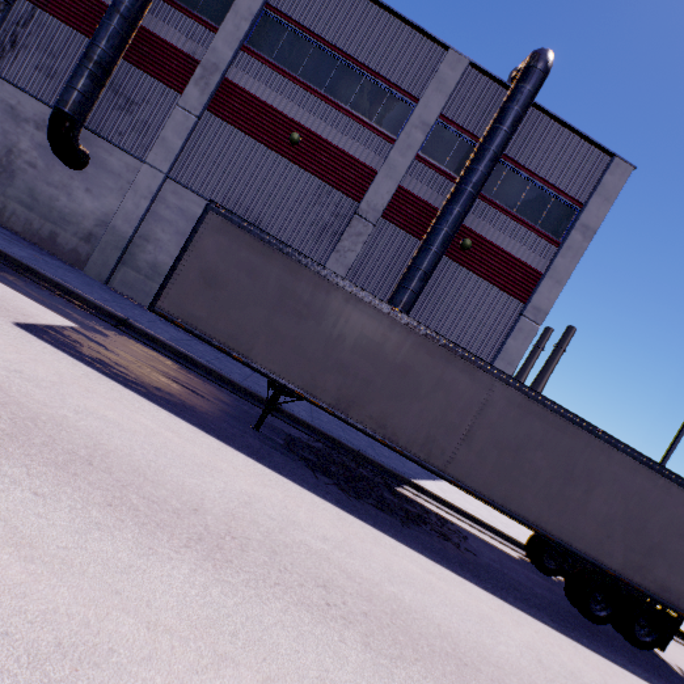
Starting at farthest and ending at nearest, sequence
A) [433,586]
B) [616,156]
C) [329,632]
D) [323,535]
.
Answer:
[616,156]
[433,586]
[323,535]
[329,632]

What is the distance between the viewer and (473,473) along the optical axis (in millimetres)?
9742

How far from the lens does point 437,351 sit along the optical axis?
9698mm

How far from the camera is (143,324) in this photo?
1276 cm

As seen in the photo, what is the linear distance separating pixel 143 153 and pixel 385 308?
1289 cm

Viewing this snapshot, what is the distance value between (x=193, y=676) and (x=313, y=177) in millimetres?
16748

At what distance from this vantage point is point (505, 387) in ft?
32.1

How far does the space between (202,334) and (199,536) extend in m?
5.69

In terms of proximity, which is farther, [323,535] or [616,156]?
[616,156]

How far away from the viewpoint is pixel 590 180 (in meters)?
18.0

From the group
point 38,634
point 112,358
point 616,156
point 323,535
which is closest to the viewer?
point 38,634

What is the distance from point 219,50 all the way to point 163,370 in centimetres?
1349

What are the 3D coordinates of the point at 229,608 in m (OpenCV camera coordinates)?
(-1.01, 2.40, 3.64)

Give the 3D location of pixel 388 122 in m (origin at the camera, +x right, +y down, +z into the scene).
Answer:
(1.85, -8.82, 17.37)

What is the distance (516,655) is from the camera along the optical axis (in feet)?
19.6

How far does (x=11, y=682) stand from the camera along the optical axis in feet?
7.10

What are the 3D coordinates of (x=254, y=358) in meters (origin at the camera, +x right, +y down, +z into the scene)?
(-1.99, 0.39, 9.46)

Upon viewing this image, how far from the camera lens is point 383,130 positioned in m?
17.2

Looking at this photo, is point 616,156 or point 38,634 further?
point 616,156

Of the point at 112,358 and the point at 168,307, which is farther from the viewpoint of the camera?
the point at 168,307

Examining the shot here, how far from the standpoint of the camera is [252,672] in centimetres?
312

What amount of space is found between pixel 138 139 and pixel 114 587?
1757 cm

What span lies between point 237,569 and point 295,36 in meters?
19.3
